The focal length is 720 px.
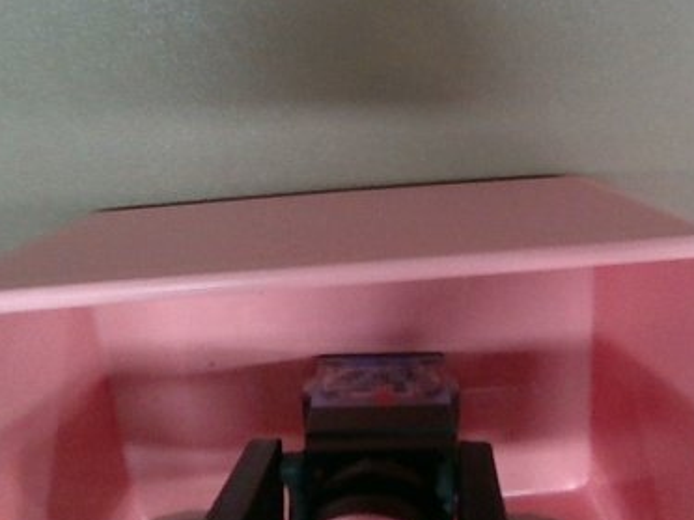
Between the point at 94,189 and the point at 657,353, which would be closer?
the point at 657,353

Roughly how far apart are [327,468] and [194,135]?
83 millimetres

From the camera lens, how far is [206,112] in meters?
0.17

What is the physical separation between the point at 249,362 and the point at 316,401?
3.3 cm

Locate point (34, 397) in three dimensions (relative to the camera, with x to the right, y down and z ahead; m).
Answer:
(-0.065, 0.029, 0.160)

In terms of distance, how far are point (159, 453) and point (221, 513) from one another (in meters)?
0.07

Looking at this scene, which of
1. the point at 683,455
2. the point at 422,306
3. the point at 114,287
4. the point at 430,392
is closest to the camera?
the point at 114,287

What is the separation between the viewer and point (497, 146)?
0.17 m

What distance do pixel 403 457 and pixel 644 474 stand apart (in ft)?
0.21

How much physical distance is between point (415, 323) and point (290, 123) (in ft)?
0.20

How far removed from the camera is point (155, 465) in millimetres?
204

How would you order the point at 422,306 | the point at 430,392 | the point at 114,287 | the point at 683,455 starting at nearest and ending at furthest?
the point at 114,287
the point at 683,455
the point at 430,392
the point at 422,306

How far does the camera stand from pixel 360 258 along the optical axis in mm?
116

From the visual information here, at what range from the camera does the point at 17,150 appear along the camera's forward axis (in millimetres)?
177

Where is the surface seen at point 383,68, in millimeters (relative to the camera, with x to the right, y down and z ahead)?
(9, -45, 168)

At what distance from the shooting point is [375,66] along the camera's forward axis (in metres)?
0.17

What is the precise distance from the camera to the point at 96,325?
188 mm

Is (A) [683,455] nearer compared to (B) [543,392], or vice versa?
(A) [683,455]

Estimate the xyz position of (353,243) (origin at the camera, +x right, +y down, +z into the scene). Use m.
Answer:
(0.001, -0.003, 0.127)

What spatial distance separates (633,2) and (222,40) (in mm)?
97

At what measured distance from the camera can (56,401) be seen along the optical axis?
16.8 cm

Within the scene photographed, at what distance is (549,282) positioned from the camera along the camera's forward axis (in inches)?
7.28

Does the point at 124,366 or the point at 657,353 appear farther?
the point at 124,366
